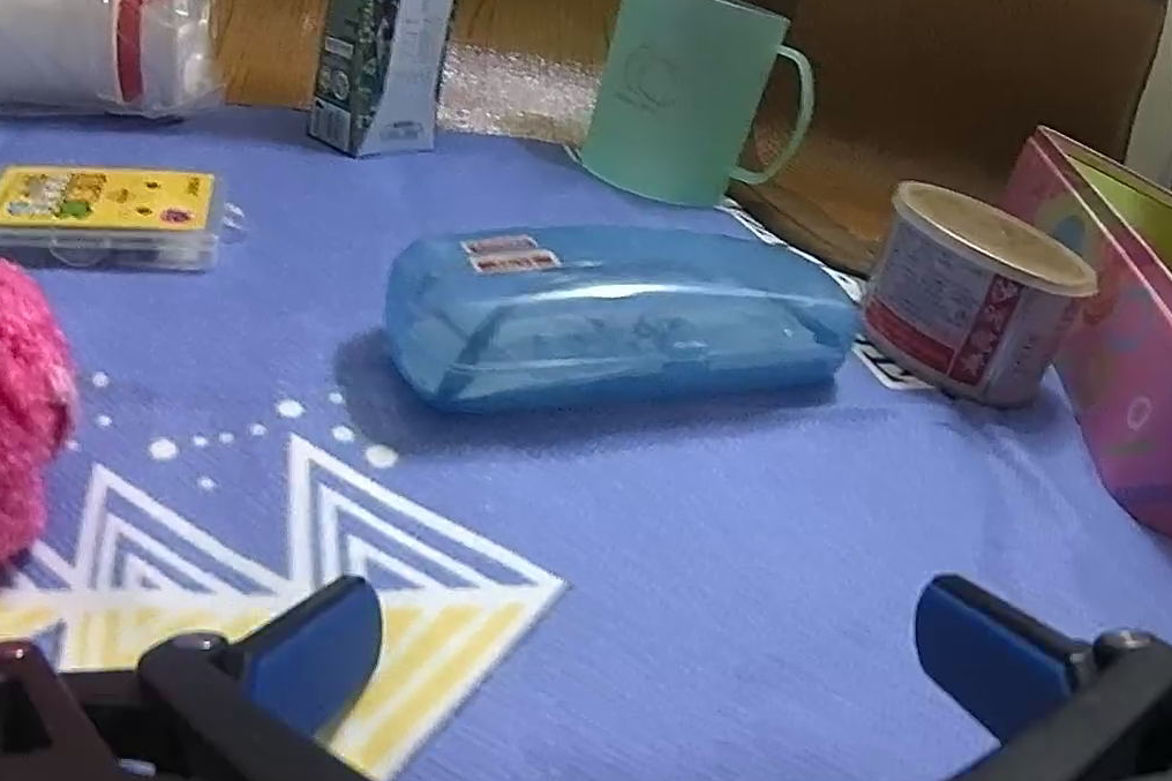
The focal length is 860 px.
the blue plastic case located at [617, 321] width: 2 inches.
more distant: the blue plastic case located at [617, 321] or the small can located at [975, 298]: The small can.
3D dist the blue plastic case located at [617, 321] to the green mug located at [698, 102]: 8 inches.
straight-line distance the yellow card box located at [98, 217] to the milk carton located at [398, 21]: 6 inches.
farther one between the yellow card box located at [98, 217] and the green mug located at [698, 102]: The green mug.
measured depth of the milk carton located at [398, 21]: 13 inches.
